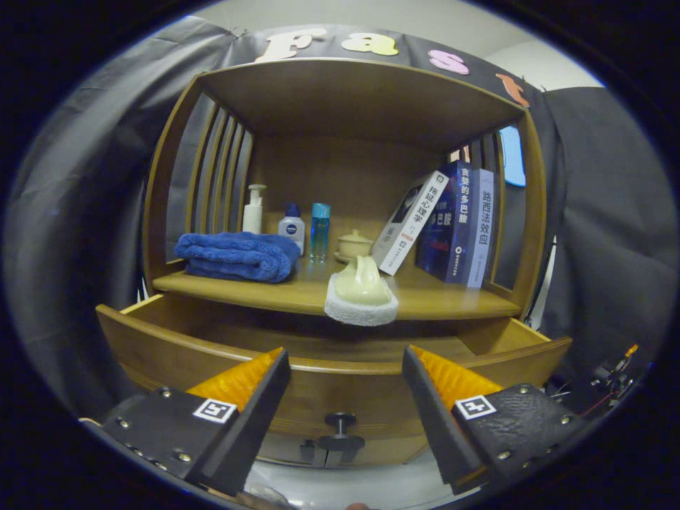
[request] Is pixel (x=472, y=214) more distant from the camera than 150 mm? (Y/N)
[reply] Y
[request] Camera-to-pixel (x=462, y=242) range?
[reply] ~383 mm
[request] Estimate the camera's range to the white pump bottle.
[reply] ~478 mm
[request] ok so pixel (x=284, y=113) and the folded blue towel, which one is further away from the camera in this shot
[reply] pixel (x=284, y=113)
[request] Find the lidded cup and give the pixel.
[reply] (x=353, y=244)
